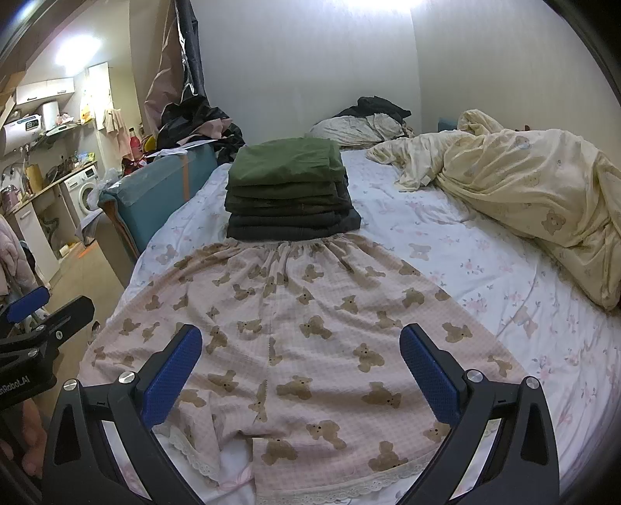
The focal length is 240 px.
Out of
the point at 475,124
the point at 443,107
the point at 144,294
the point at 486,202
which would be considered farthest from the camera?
the point at 443,107

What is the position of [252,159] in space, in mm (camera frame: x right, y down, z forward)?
(-122, -245, 557)

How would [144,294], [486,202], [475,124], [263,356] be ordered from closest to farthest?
[263,356] < [144,294] < [486,202] < [475,124]

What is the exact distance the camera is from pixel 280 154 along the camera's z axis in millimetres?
549

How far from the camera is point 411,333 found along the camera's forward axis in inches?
3.89

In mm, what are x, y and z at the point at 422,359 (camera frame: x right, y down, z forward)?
(51, 43, 85)

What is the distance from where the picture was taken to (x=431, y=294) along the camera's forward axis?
0.354 m

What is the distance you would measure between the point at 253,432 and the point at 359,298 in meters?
0.268

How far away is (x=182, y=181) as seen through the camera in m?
0.827

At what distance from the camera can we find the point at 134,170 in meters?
0.779

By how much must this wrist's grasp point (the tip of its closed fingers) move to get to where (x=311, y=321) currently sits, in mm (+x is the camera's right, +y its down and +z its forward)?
(15, 59, 222)

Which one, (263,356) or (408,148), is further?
(408,148)

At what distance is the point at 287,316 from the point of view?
1.195ft

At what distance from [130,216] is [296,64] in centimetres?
143.6

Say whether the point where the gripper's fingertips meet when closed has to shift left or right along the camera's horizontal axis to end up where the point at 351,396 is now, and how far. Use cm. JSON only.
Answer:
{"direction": "right", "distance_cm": 5.9}

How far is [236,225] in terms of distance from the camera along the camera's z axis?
22.32 inches

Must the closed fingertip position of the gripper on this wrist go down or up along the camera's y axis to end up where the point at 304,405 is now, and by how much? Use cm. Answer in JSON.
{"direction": "down", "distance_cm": 13.9}

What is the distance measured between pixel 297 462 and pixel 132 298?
470mm

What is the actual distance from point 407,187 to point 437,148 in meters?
0.218

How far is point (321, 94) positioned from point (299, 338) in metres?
1.594

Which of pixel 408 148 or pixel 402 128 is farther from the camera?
pixel 402 128

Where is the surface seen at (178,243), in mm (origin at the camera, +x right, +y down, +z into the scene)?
(-331, -38, 587)

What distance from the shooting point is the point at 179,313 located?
15.68 inches

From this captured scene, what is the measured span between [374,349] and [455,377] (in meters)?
0.259

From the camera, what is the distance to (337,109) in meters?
1.412

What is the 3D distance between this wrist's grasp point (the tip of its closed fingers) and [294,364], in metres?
0.196

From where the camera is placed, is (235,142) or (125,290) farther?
(235,142)
